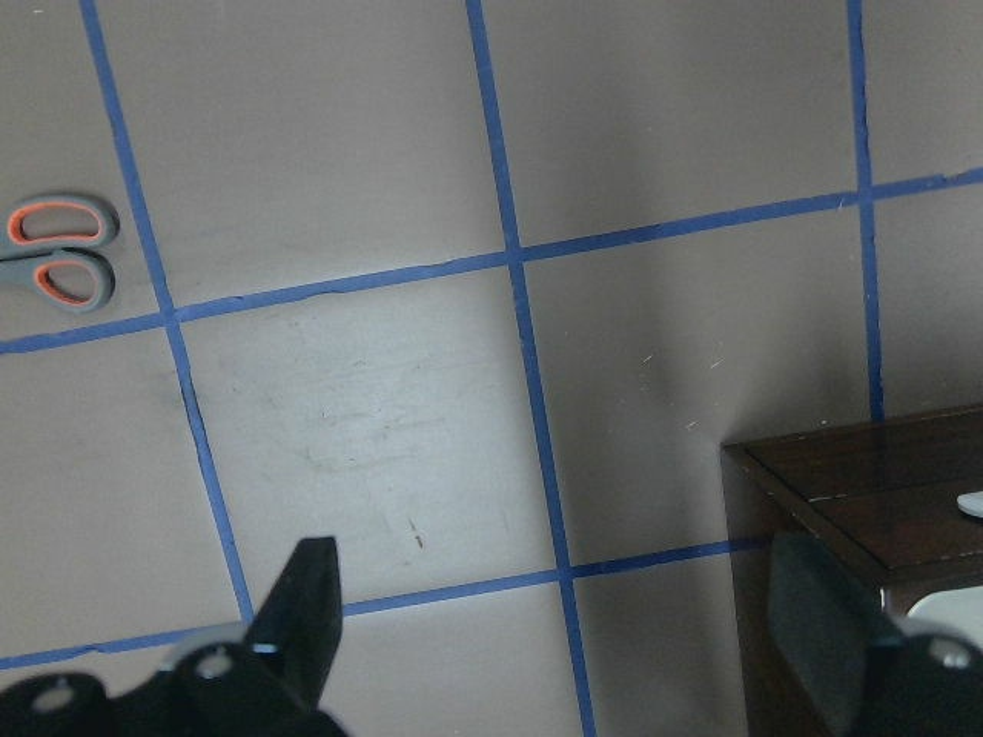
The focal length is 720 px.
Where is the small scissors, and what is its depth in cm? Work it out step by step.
Position in the image: (28, 257)
Edges: (54, 303), (61, 194)
Span in pixels = √((61 − 54)² + (303 − 194)²) = 109 px
Actual span ≈ 7.2 cm
Depth = focal length × actual span ÷ span in pixels = 720 × 7.2 ÷ 109 = 47.6 cm
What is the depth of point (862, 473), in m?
0.431
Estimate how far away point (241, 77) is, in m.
0.457
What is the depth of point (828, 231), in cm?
48.5
